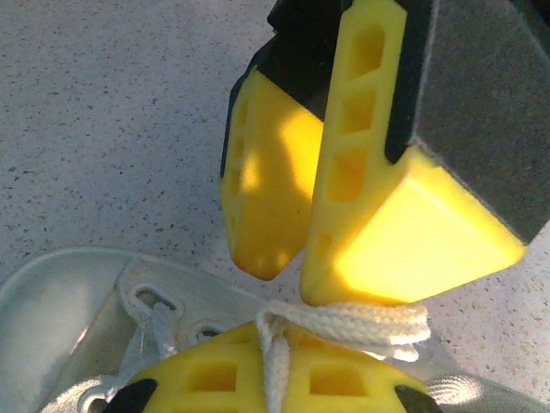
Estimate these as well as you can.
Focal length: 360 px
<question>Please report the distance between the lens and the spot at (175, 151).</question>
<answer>Roughly 0.253 meters</answer>
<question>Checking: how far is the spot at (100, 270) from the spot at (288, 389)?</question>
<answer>Roughly 0.109 meters</answer>
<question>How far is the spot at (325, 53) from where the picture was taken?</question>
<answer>Roughly 0.121 meters</answer>
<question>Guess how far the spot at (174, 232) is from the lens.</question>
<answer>Roughly 0.214 meters</answer>
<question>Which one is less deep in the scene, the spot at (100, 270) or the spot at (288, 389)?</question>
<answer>The spot at (288, 389)</answer>
